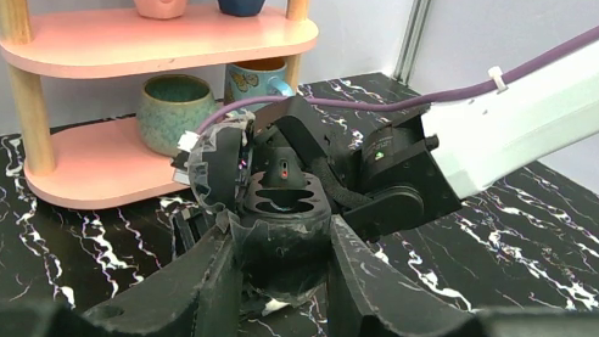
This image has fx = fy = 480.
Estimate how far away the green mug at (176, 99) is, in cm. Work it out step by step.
Physical size ≈ 10.9 cm
Edges: (143, 139), (195, 78)
Apparent size = √((195 - 143)² + (139 - 78)²) = 80 px
Depth = focal length × physical size / apparent size = 480 × 10.9 / 80 = 65.4 cm
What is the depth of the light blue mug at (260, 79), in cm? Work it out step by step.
Physical size ≈ 8.1 cm
Edges: (226, 83), (284, 77)
Apparent size = √((284 - 226)² + (83 - 77)²) = 58 px
Depth = focal length × physical size / apparent size = 480 × 8.1 / 58 = 67.0 cm
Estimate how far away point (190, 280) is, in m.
0.09
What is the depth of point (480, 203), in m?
0.69
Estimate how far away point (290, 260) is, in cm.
11.3
